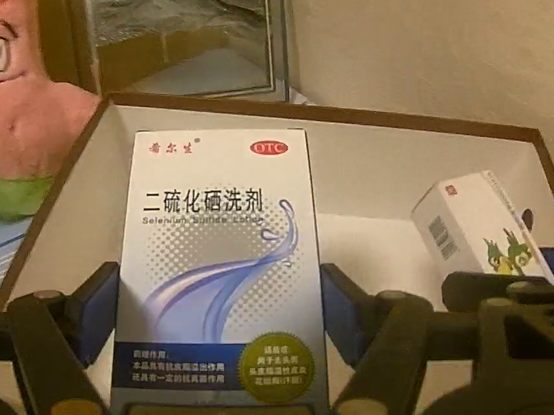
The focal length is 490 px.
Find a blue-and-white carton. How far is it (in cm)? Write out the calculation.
Pixel: (220, 316)
Edge pixels: (120, 272), (319, 274)
Size in pixels = sqrt((319 - 120)^2 + (274 - 272)^2) = 199 px
Actual size: about 5.9 cm
Distance from the camera = focal length * actual size / size in pixels = 490 * 5.9 / 199 = 14.5 cm
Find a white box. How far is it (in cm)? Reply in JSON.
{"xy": [471, 228], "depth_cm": 17.9}
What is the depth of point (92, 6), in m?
0.451
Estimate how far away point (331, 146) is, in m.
0.362
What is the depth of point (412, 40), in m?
0.401
